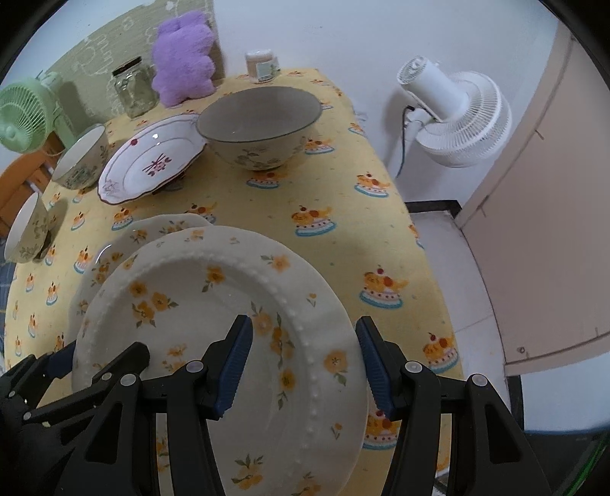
1. Any scalloped orange-flower plate in view? Answer yes or no.
Yes.
2. Has the white fan got more than 30 centimetres of space between it and the camera? Answer yes or no.
Yes.
3. Range to the surface at (x=489, y=233)?
86.0 centimetres.
